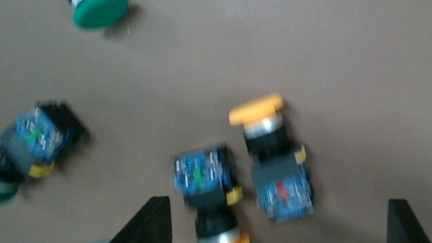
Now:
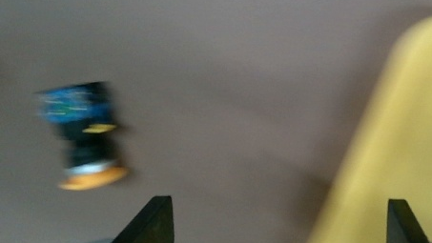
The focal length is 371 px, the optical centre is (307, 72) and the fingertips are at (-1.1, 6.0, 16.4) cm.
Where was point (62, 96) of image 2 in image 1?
[190, 162]
